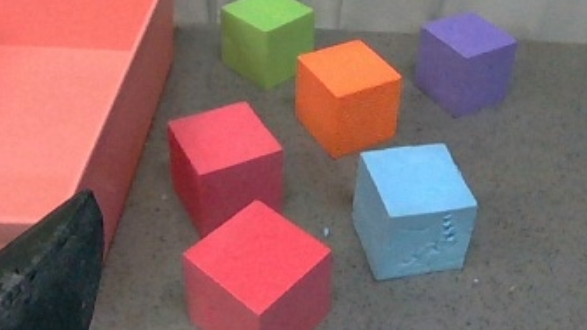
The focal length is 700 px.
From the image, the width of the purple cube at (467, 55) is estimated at 0.08 metres.
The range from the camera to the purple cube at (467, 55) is 0.58 metres.
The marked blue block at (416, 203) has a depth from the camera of 0.43 metres.
